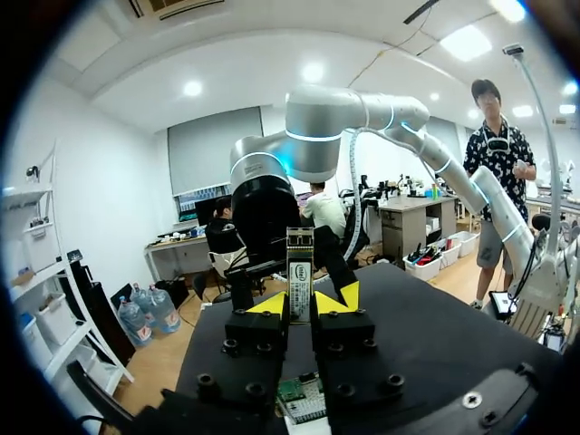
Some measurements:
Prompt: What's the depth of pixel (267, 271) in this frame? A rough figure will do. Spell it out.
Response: twenty-one centimetres

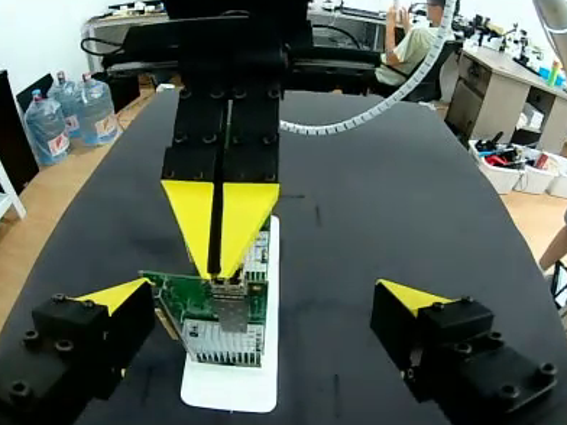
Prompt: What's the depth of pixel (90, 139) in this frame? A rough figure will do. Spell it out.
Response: one hundred sixty-nine centimetres

